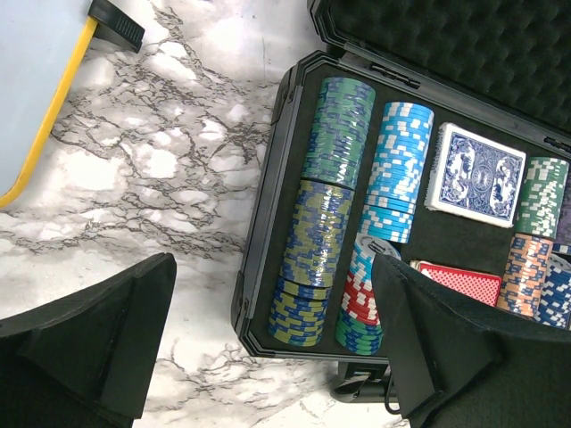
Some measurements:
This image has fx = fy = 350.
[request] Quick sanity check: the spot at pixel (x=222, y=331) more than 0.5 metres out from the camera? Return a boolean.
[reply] false
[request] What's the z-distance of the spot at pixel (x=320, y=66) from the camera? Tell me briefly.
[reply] Maybe 0.233 metres.
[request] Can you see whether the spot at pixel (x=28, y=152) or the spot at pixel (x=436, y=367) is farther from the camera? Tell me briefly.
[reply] The spot at pixel (x=28, y=152) is deeper.
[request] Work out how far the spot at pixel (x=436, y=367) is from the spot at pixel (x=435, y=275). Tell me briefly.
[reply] ~0.198 metres
